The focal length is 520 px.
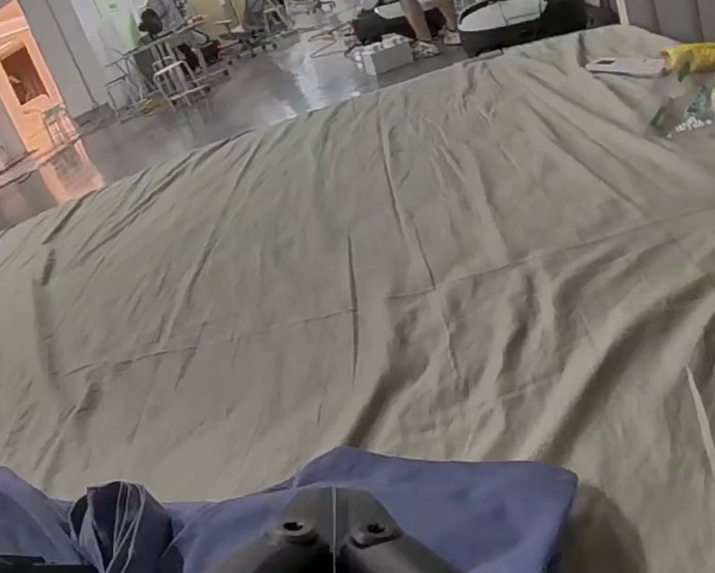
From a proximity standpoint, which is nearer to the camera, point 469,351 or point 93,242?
point 469,351

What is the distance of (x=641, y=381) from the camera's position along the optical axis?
1.023 ft

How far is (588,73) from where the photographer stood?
0.783 m

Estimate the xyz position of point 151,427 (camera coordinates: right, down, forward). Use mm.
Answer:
(-179, 124, 422)

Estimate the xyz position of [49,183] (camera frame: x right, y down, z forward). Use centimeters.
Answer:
(-296.3, -98.5, 437.8)

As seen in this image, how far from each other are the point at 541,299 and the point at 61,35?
762.9 cm

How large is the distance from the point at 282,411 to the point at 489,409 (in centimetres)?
15.9

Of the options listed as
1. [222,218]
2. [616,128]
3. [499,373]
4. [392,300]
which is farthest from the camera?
[222,218]

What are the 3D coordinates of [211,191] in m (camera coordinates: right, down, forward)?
(-0.254, -0.166, 0.875)

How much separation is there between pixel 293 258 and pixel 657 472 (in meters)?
0.435

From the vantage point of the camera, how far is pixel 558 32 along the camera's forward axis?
236.4 cm

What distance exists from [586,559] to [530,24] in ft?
8.758

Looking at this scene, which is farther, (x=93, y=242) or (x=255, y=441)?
(x=93, y=242)

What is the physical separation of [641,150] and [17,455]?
0.755 metres

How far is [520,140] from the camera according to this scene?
0.658m

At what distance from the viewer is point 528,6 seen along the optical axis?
2349mm

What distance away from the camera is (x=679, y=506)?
23.6cm

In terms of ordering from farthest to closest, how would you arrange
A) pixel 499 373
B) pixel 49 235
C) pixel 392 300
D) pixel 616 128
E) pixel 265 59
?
pixel 265 59
pixel 49 235
pixel 616 128
pixel 392 300
pixel 499 373

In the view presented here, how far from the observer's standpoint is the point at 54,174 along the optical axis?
4.592 m

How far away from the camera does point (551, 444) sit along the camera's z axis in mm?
300

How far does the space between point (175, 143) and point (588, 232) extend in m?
3.760

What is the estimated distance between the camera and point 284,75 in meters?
4.526

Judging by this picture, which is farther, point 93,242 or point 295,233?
point 93,242
